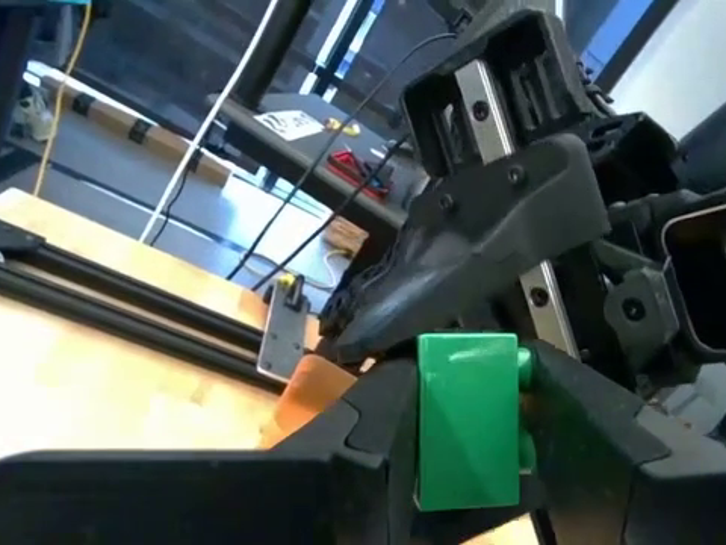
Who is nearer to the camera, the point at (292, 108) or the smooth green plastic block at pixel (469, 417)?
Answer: Of the point at (292, 108) and the smooth green plastic block at pixel (469, 417), the lower depth value goes to the smooth green plastic block at pixel (469, 417).
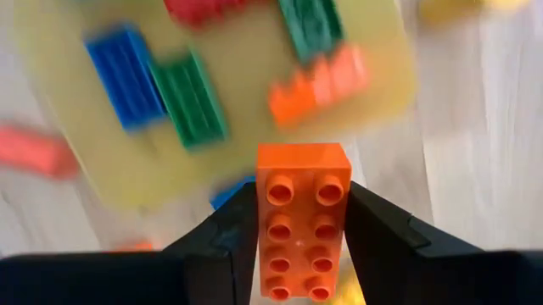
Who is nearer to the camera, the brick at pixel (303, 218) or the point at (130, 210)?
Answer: Of the brick at pixel (303, 218) and the point at (130, 210), the lower depth value goes to the brick at pixel (303, 218).
